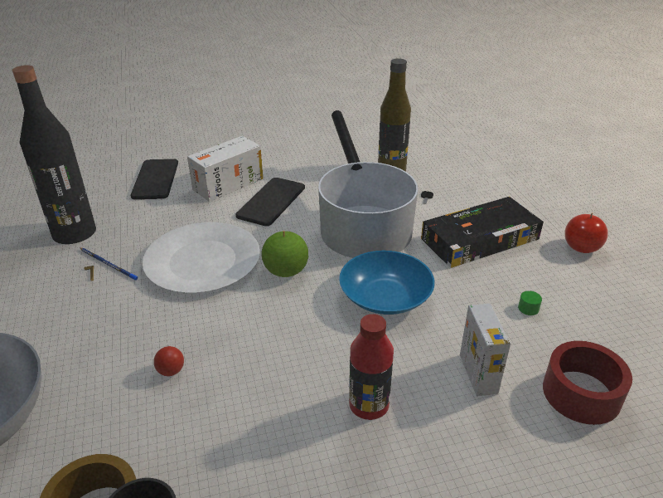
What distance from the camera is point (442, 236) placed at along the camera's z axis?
101.3 centimetres

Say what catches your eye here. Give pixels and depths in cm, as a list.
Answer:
- pot (365, 196): 114.3 cm
- phone (155, 179): 122.9 cm

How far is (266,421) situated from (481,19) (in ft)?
5.92

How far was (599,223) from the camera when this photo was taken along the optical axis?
3.303 feet

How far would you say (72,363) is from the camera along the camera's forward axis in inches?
33.13

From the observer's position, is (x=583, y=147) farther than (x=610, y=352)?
Yes

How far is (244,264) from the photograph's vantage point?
1001 mm

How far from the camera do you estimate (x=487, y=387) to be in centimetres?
78.5

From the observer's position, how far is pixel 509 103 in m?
1.55

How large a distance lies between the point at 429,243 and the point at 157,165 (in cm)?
60.6

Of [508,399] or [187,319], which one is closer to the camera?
[508,399]

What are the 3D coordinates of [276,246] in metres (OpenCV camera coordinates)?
(-0.086, -0.003, 0.950)

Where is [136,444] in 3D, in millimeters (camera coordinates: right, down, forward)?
(-237, 237, 737)

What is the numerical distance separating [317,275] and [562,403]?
0.42 metres

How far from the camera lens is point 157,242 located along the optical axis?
1045 mm

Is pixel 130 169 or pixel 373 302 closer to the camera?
pixel 373 302

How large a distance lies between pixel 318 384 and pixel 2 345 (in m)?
0.42

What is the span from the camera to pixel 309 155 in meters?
1.33
